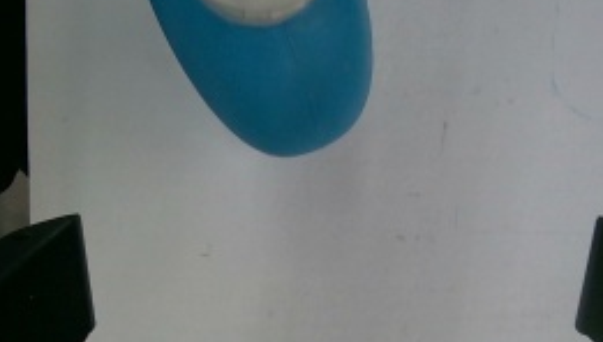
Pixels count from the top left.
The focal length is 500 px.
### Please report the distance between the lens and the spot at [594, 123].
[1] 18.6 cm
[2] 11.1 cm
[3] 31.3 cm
3

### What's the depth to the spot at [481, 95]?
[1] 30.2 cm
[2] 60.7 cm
1

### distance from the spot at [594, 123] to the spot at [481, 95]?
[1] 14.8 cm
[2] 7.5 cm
2

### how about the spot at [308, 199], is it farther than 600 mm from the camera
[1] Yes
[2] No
2

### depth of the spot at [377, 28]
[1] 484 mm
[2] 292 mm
2

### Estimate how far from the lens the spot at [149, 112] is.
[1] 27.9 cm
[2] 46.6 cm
1

